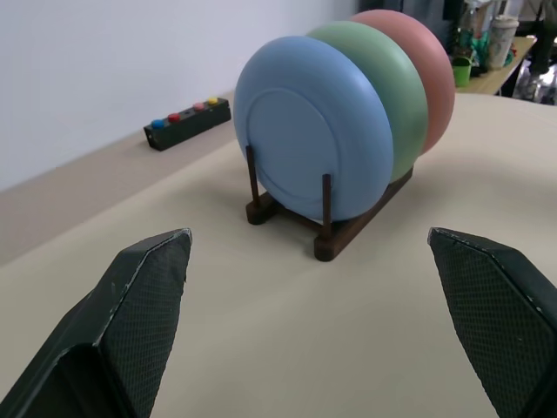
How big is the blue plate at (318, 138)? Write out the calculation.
Actual size ≈ 17.4 cm
Edge pixels: (265, 44), (361, 213)
Size in pixels = √((361 − 265)² + (213 − 44)²) = 194 px
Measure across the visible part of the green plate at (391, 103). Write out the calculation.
Actual size ≈ 15.0 cm
Edge pixels: (344, 22), (419, 152)
Size in pixels = √((419 − 344)² + (152 − 22)²) = 150 px
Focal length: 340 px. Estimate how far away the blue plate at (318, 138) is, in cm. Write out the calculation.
Distance from the camera = focal length × actual size / size in pixels = 340 × 17.4 / 194 = 30.5 cm
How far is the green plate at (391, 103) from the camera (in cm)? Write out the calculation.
Distance from the camera = focal length × actual size / size in pixels = 340 × 15.0 / 150 = 34.0 cm
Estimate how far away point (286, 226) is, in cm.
40.1
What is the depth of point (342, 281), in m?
0.327
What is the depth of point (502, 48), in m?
1.127
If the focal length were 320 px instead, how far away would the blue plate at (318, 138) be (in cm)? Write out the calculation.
Distance from the camera = focal length × actual size / size in pixels = 320 × 17.4 / 194 = 28.7 cm
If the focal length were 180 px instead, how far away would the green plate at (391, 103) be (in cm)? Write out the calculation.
Distance from the camera = focal length × actual size / size in pixels = 180 × 15.0 / 150 = 18.0 cm
